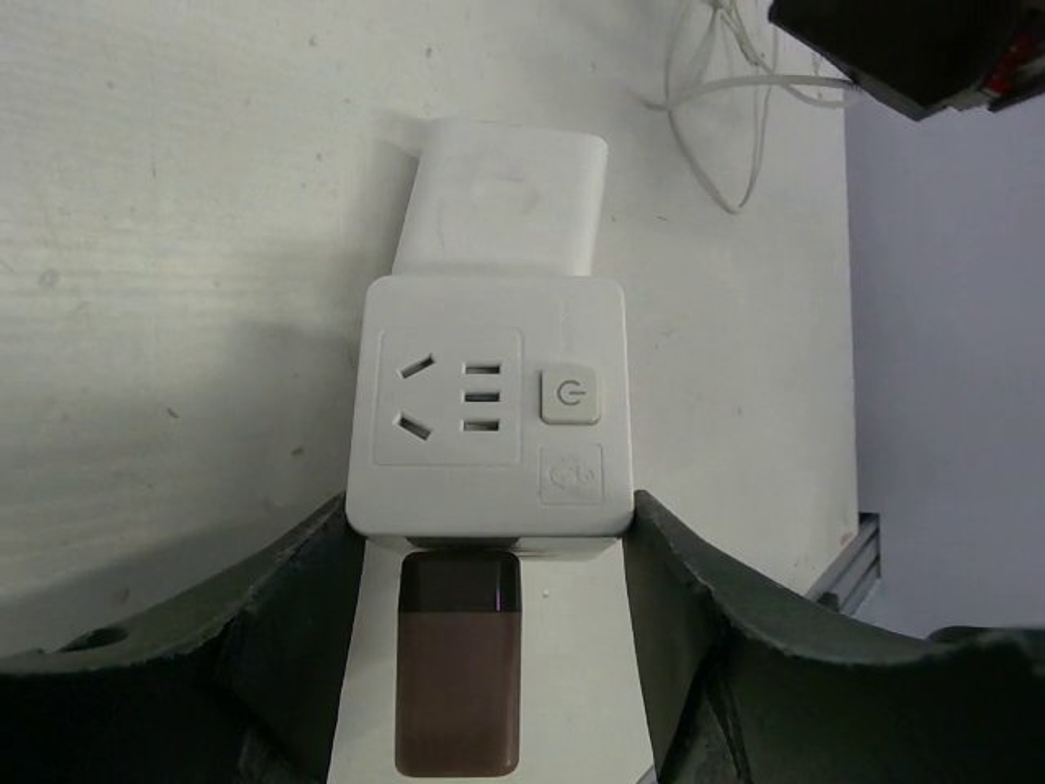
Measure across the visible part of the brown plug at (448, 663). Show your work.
Actual size ≈ 2.5 cm
Opposite edges: (397, 663), (520, 663)
Apparent size = 520 - 397 = 123 px
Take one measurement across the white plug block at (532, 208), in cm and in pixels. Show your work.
Actual size ≈ 5.2 cm
Opposite edges: (412, 194), (599, 216)
Apparent size = √((599 - 412)² + (216 - 194)²) = 188 px
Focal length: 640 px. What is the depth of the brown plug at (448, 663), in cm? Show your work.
Distance = focal length · actual size / apparent size = 640 · 2.5 / 123 = 13.0 cm
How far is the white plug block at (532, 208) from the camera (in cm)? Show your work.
Distance = focal length · actual size / apparent size = 640 · 5.2 / 188 = 17.7 cm
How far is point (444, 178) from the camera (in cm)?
17.6
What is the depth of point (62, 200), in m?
0.128
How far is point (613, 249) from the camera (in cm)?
28.9
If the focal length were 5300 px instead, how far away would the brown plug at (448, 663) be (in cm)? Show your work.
Distance = focal length · actual size / apparent size = 5300 · 2.5 / 123 = 107.7 cm
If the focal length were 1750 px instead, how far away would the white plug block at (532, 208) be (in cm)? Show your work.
Distance = focal length · actual size / apparent size = 1750 · 5.2 / 188 = 48.4 cm
